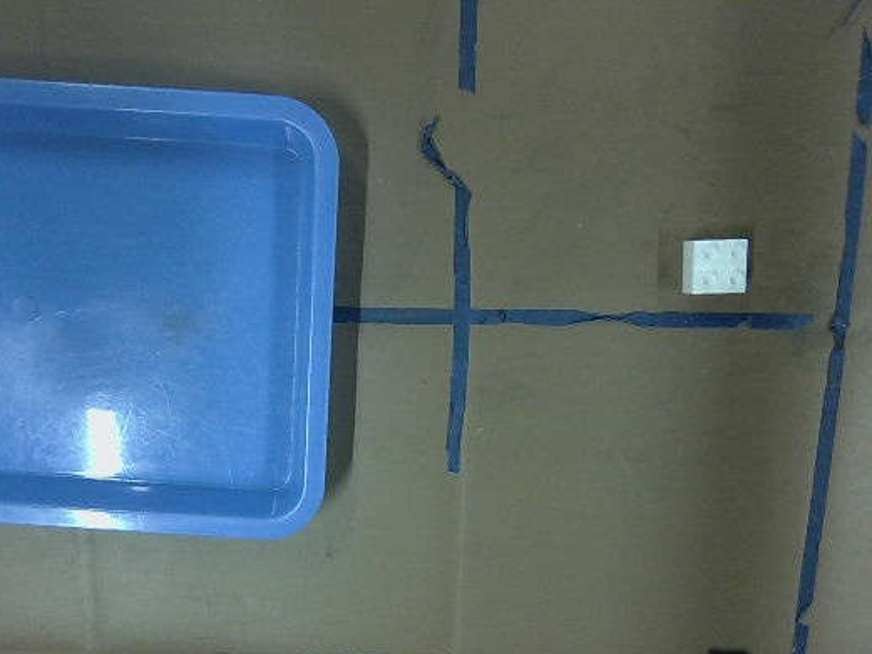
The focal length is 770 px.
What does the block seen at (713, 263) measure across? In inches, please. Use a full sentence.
The real-world width of the block seen at (713, 263) is close to 1.4 in.
